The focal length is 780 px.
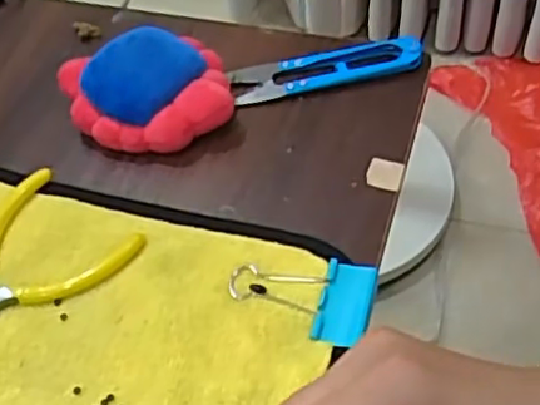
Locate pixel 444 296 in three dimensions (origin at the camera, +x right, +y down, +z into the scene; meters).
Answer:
(0.225, 0.120, 1.012)

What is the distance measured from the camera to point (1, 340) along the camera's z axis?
1.122 ft

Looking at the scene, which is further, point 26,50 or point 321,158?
point 26,50

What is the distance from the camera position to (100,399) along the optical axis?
321 mm

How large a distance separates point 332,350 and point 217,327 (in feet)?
0.166

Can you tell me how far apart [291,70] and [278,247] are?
0.122 meters

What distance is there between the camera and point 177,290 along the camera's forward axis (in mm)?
352

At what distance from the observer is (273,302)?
0.345 meters

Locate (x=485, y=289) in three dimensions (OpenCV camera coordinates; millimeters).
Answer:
(268, 107, 974)

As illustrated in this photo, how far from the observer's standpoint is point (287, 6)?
1393 mm

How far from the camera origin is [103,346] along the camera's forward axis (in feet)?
1.106

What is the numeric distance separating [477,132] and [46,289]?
916 millimetres

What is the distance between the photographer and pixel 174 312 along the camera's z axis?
0.342 metres

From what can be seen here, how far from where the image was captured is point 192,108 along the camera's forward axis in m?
0.399

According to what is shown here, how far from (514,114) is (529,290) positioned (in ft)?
0.993

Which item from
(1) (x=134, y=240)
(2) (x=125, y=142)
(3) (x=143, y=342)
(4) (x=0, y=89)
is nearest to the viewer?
(3) (x=143, y=342)

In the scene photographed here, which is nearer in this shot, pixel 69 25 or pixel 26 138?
pixel 26 138

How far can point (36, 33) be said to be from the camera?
488mm

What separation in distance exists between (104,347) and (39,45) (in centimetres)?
22.3

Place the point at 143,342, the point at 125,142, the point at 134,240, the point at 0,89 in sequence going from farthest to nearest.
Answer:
the point at 0,89
the point at 125,142
the point at 134,240
the point at 143,342

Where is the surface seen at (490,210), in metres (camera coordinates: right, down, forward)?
(0.304, 0.010, 1.073)

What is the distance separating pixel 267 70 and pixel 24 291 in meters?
0.180
